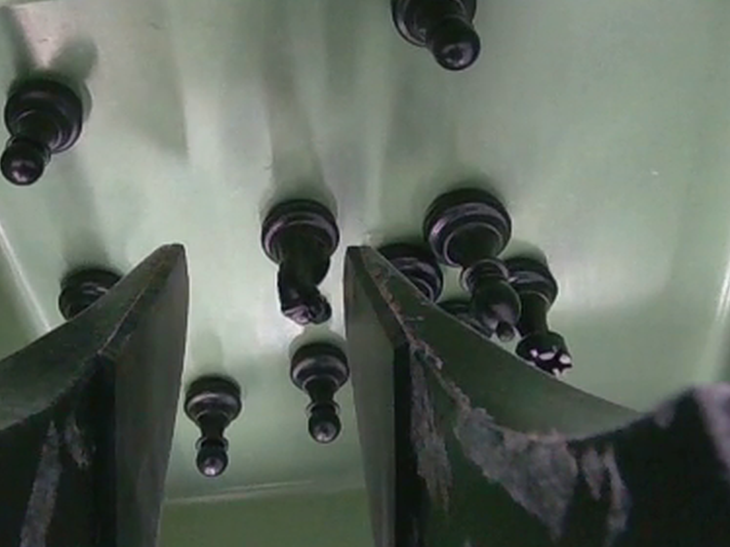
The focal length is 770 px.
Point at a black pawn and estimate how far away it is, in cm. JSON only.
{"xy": [211, 405], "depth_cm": 20.4}
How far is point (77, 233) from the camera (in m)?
0.18
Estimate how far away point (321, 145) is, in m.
0.16
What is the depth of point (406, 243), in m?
0.18
